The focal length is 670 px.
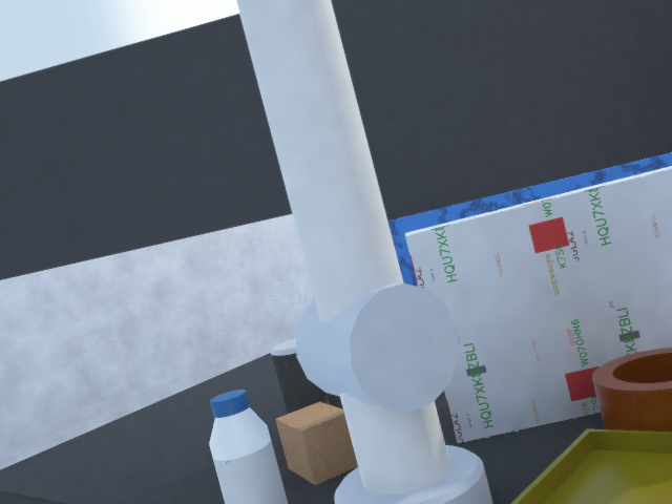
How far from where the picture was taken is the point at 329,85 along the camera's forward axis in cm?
44.9

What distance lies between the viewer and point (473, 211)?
52.38 inches

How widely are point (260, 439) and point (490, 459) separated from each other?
19.4 cm

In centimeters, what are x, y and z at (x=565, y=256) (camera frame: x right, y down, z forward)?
(20.4, 0.4, 59.7)

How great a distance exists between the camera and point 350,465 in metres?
0.621

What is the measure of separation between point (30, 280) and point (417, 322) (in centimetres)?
79.3

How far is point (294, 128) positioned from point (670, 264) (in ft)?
1.186

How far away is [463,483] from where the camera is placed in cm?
45.1

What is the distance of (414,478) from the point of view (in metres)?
0.458

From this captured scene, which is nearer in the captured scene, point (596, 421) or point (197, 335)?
point (596, 421)

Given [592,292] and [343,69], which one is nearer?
[343,69]

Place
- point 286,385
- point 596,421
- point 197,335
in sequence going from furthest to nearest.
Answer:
point 197,335
point 286,385
point 596,421

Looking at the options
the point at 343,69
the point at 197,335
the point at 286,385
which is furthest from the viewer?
the point at 197,335

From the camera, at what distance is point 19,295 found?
3.368 ft

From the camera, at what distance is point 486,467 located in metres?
0.551

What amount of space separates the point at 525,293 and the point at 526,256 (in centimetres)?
3.3

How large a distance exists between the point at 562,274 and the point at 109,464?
1.970ft

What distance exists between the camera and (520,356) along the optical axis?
1.992ft

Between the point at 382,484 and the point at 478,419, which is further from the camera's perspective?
the point at 478,419

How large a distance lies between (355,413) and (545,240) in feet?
0.815

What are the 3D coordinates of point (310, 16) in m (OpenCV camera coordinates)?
(-0.017, -0.156, 0.446)

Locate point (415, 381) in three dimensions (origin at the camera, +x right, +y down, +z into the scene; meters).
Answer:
(0.052, 0.086, 0.446)

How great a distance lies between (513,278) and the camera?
0.603 meters
